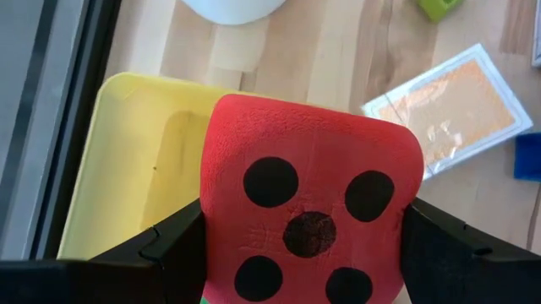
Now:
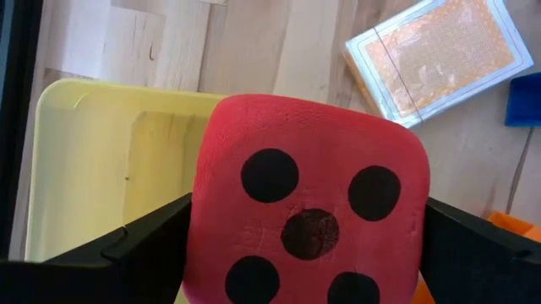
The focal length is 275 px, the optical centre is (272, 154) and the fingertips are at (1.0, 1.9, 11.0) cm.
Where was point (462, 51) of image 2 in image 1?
[466, 114]
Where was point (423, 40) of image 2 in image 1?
[430, 105]
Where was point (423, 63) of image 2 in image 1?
[431, 124]
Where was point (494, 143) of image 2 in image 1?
[506, 195]
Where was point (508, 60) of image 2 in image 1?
[509, 121]
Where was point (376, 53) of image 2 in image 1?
[388, 116]
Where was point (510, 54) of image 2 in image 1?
[511, 116]
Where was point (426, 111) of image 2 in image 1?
[436, 167]
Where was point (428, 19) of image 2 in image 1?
[432, 87]
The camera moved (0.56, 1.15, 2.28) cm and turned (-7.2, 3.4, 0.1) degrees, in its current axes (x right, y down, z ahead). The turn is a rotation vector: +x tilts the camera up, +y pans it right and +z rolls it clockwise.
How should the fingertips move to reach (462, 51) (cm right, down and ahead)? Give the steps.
Same point in image 1: (466, 114)
Lens distortion: small
Without the rotation = (466, 114) rotated by (7.2, -3.4, -0.1) degrees = (447, 80)
Disparity in y = 80 - 51 = 29 px
Pixels from centre = 80 - 154 = -74 px
Depth = (focal length × move down - pixels from centre × move ahead) / disparity = (275 × 1.15 - (-74) × 2.28) / 29 = (316.25 - (-168.72)) / 29 = 484.97 / 29 = 16.7 cm
Right of the camera ≈ 11.7 cm
Down from the camera ≈ -6.3 cm
From the fingertips = (right, down, depth) - fingertips = (11.7, -6.3, 16.7) - (1.0, 1.9, 11.0) = (10.7, -8.2, 5.7) cm
Would closing now pinch that exact spot? no
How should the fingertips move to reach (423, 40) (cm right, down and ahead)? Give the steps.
Same point in image 1: (430, 105)
Lens distortion: small
Without the rotation = (430, 105) rotated by (7.2, -3.4, -0.1) degrees = (413, 70)
Disparity in y = 70 - 40 = 30 px
Pixels from centre = 70 - 154 = -84 px
Depth = (focal length × move down - pixels from centre × move ahead) / disparity = (275 × 1.15 - (-84) × 2.28) / 30 = (316.25 - (-191.52)) / 30 = 507.77 / 30 = 16.9 cm
Right of the camera ≈ 9.4 cm
Down from the camera ≈ -7.1 cm
From the fingertips = (right, down, depth) - fingertips = (9.4, -7.1, 16.9) - (1.0, 1.9, 11.0) = (8.4, -9.0, 5.9) cm
Would closing now pinch that exact spot? no
